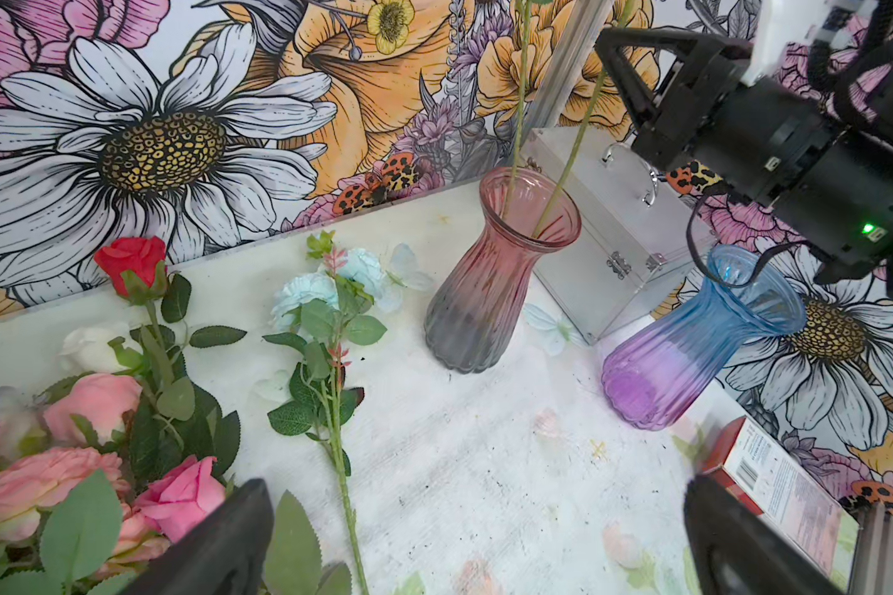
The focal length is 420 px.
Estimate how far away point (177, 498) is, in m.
0.280
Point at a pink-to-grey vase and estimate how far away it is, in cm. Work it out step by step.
Pixel: (473, 310)
Opposite edges: (462, 371), (543, 175)
Size in pixels = sqrt((543 - 462)**2 + (371 - 175)**2) = 212 px
Actual size ~ 22.3 cm
Distance = focal length * actual size / size in pixels = 420 * 22.3 / 212 = 44.2 cm
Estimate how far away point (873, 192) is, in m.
0.217
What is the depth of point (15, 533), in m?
0.241
